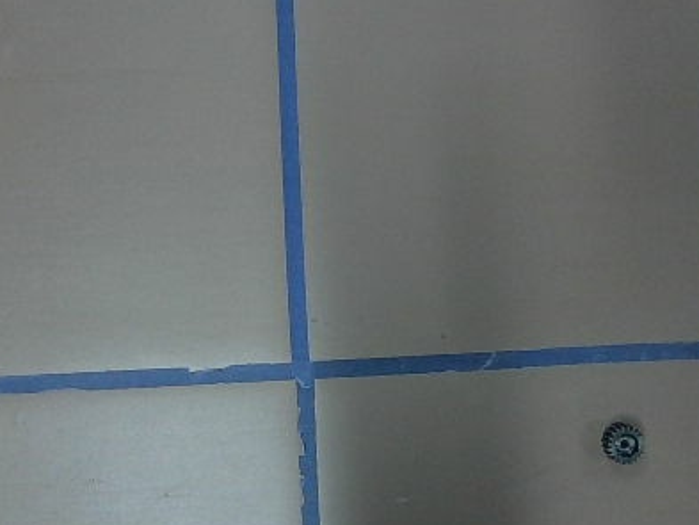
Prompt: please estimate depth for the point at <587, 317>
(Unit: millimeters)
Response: 462 mm.

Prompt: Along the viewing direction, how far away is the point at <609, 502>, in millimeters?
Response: 457 mm.

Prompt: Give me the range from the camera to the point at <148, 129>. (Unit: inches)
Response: 18.4 in.

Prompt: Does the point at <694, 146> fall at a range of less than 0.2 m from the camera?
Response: No.

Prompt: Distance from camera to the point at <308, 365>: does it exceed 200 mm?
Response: Yes.

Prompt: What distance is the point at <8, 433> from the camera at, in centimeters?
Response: 46.0 cm.

